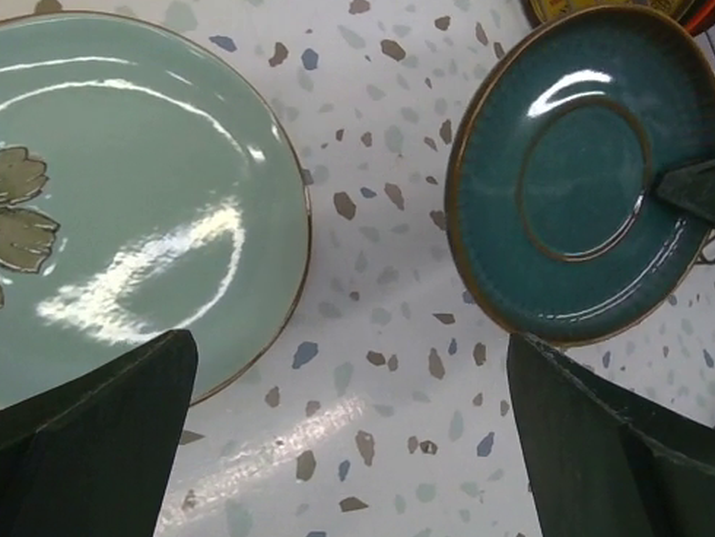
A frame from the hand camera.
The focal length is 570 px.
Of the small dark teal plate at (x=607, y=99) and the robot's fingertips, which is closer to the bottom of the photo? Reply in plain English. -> The robot's fingertips are nearer the bottom of the photo than the small dark teal plate at (x=607, y=99).
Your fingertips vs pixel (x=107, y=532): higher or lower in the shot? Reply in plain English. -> In the shot, the fingertips appear higher than pixel (x=107, y=532).
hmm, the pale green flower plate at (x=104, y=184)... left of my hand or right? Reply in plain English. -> Relative to the end effector, the pale green flower plate at (x=104, y=184) falls on the left.
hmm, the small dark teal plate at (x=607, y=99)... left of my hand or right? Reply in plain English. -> Relative to the end effector, the small dark teal plate at (x=607, y=99) falls on the right.
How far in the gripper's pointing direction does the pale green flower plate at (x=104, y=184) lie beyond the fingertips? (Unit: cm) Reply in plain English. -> The fingertips would draw even with the pale green flower plate at (x=104, y=184) after a forward move of 13.5 centimetres.
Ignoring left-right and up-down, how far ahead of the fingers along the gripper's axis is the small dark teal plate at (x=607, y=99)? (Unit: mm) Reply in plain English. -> The forward offset of the small dark teal plate at (x=607, y=99) from the gripper's fingertips along the approach axis is 121 millimetres.
